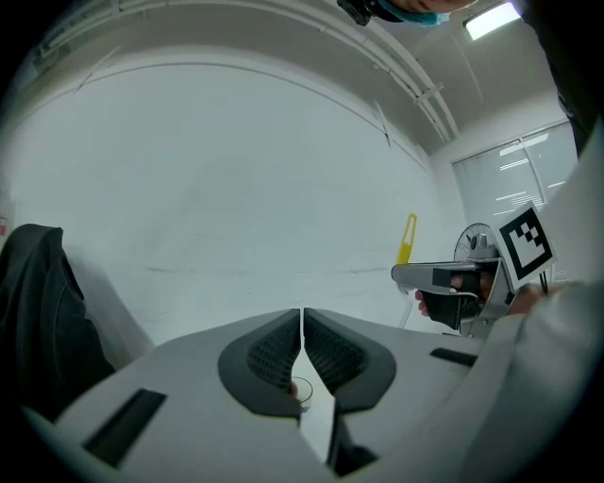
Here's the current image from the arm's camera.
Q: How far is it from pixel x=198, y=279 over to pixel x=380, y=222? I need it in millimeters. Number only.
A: 909
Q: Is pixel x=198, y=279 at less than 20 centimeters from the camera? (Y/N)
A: N
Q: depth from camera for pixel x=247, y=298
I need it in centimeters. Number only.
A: 43.5
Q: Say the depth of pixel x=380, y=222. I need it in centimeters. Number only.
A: 77.4
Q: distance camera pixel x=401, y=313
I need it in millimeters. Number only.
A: 808
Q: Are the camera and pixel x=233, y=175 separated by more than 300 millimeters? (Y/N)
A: Y
